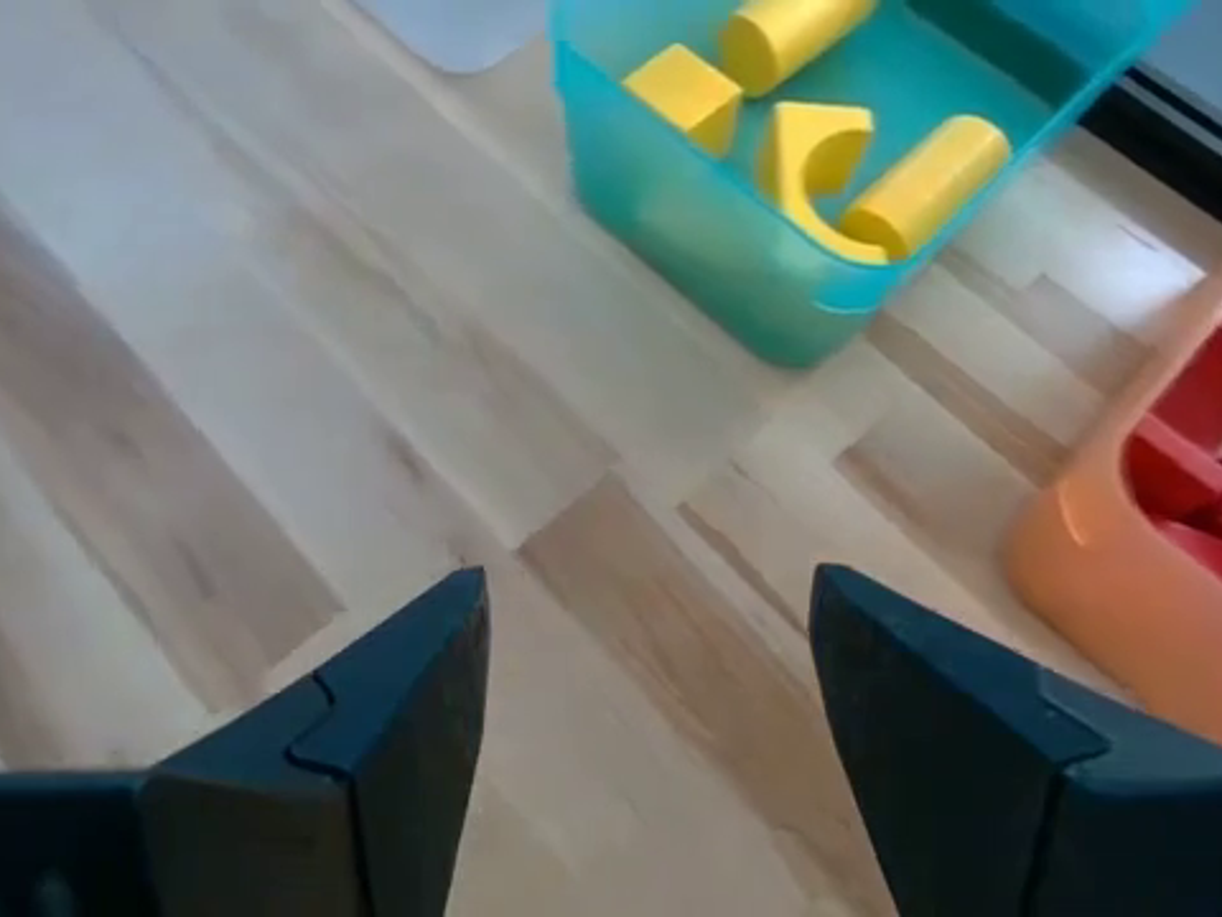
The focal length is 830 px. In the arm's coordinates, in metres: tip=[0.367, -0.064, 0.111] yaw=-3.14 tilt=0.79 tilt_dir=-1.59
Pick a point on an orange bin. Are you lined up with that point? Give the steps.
Orange bin: pixel (1177, 574)
Spot straight below the gripper: (612, 726)
Offset right in the picture ≈ 0.121 m
Offset up in the picture ≈ 0.025 m
Picture right, in the arm's axes = (cos(yaw), sin(yaw)) = (cos(-3.14), sin(-3.14)) = (-1.000, -0.002)
Picture up, in the arm's axes = (-sin(yaw), cos(yaw)) = (0.002, -1.000)
Move = offset right × picture right + offset up × picture up = 0.121 × (-1.000, -0.002) + 0.025 × (0.002, -1.000) = (-0.121, -0.025) m
Goal = tip + move = (0.367, -0.064) + (-0.121, -0.025) = (0.246, -0.089) m
Distance to move = √((-0.121)² + (-0.025)²) = 0.124 m
Lined up (within 0.02 m)? 0.124 ≥ 0.02, so no
